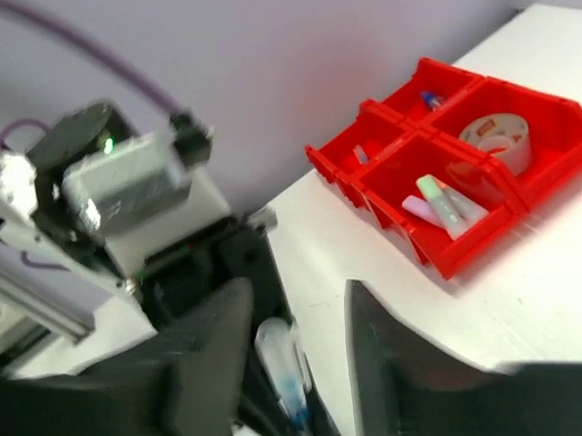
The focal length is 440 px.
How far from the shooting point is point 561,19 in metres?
0.72

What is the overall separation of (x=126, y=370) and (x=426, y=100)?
71.9cm

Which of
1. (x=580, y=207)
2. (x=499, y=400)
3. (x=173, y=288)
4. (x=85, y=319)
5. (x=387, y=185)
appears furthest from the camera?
(x=85, y=319)

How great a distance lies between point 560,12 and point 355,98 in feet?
1.23

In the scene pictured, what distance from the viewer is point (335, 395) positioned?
473mm

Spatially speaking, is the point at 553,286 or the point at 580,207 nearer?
the point at 553,286

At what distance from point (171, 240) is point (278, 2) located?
0.58 m

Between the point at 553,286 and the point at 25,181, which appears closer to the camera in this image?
the point at 25,181

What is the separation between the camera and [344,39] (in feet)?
2.45

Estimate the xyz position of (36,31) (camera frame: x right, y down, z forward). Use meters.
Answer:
(-0.326, -0.238, 0.583)

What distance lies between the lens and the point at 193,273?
20.1 centimetres

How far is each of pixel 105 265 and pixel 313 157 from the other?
1.406 ft

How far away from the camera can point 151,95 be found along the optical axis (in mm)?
670

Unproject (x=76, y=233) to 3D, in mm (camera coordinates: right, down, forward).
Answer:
(-147, 11, 307)

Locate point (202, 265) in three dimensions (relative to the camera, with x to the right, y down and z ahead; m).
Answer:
(-0.041, 0.022, 0.208)

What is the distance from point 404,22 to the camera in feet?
2.54

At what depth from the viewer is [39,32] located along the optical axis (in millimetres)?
584

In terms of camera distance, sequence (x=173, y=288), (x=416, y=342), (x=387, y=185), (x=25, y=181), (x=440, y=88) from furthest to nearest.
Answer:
1. (x=440, y=88)
2. (x=387, y=185)
3. (x=25, y=181)
4. (x=173, y=288)
5. (x=416, y=342)

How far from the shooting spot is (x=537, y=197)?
47.6 centimetres

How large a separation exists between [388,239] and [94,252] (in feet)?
1.26

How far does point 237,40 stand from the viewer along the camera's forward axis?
681mm

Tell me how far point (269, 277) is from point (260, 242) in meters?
0.02

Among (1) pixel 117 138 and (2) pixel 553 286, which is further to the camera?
(2) pixel 553 286
